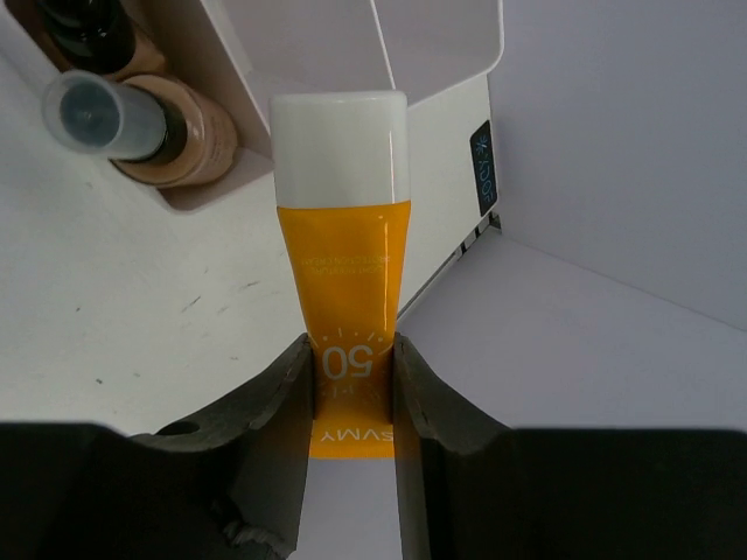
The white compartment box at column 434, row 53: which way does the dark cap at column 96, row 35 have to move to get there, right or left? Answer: right
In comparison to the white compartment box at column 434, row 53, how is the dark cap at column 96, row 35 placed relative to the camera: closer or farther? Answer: closer
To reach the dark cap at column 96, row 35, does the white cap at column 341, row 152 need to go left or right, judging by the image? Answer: left
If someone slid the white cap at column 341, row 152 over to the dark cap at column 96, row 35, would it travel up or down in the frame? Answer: up
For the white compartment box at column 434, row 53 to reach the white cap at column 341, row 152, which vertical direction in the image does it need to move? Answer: down
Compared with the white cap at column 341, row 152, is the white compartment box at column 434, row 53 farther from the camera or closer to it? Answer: farther
